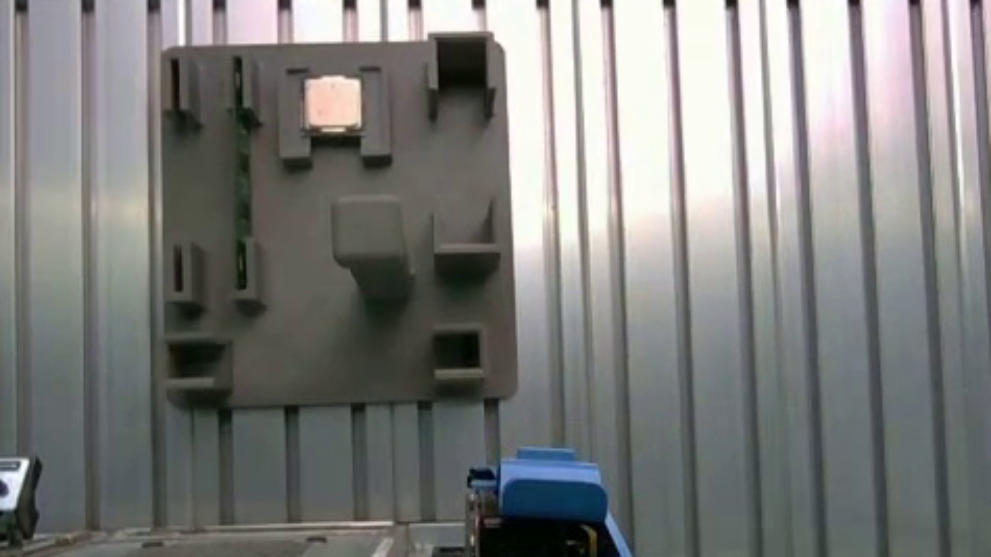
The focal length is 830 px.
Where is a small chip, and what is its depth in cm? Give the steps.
Position in the image: (332, 101)
Edges: (303, 104), (361, 104)
Size in the image = 361 - 303 = 58 px
Actual size ≈ 3.4 cm
Distance = focal length × actual size / size in the image = 830 × 3.4 / 58 = 48.7 cm
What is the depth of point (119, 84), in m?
0.494
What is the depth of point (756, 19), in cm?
51.5
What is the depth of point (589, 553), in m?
0.133
